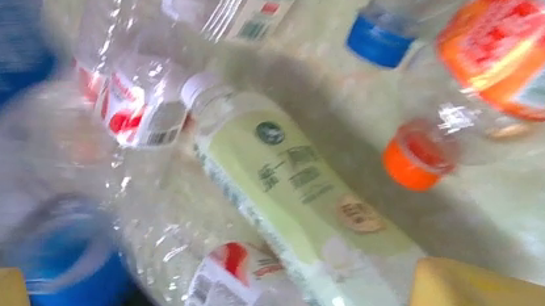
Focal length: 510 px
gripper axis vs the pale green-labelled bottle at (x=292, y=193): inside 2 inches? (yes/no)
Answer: No
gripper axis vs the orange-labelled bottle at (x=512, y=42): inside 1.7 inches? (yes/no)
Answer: No
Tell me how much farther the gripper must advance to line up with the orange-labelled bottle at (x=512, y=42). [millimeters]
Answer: 105 millimeters
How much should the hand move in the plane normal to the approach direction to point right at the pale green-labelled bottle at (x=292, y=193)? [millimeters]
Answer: 43 millimeters to the right, 93 millimeters down
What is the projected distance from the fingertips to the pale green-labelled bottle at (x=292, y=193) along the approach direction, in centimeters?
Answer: 15.5 centimeters
